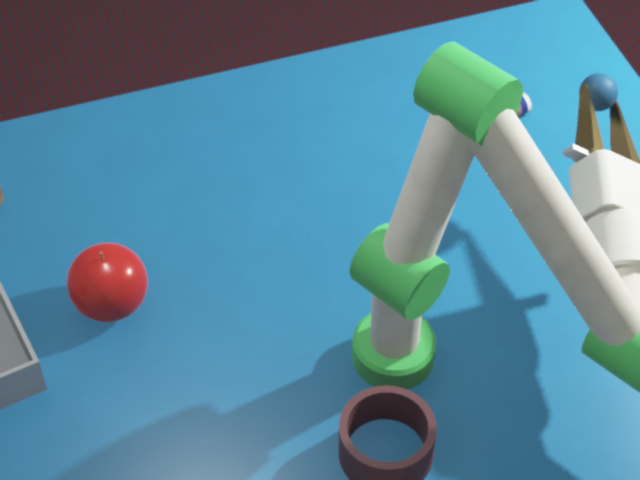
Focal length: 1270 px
**Question:** Distance of the ball at (601,90) from the lens?
**Answer:** 1.30 meters

**Question:** Distance of the spot at pixel (593,356) from the lens?
**Answer:** 1.17 meters

**Question:** Distance of the spot at pixel (594,342) from the lens?
**Answer:** 1.16 meters

**Question:** Distance of the spot at pixel (23,221) from the lens?
**Answer:** 1.41 meters

**Question:** Distance of the spot at pixel (43,339) from the lens?
**Answer:** 1.31 meters

**Question:** Distance of the spot at pixel (429,44) from the lens?
**Answer:** 1.60 meters

